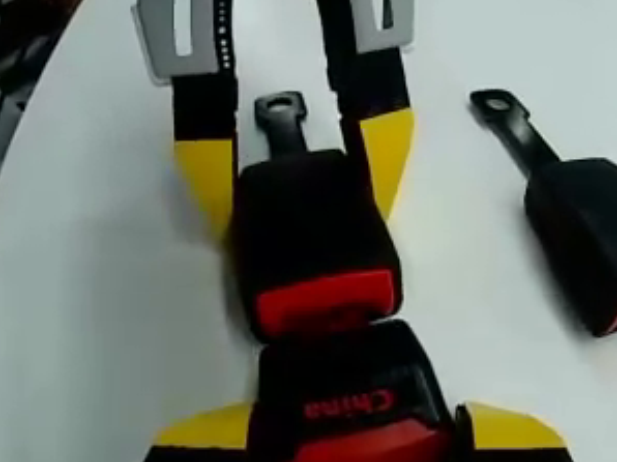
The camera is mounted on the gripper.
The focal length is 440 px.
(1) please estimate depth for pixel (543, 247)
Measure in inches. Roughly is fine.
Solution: Roughly 6in from the viewpoint.
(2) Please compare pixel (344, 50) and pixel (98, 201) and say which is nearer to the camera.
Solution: Pixel (344, 50), it seems.
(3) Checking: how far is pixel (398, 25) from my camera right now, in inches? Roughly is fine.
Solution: Roughly 6in from the viewpoint.
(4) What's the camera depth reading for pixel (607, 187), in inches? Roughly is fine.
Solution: That's 6in.
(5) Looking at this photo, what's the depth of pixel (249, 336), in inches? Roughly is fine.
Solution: Looks like 6in.
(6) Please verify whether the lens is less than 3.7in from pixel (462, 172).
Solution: No.
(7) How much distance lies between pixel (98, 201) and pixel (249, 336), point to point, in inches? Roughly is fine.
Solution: Roughly 5in.
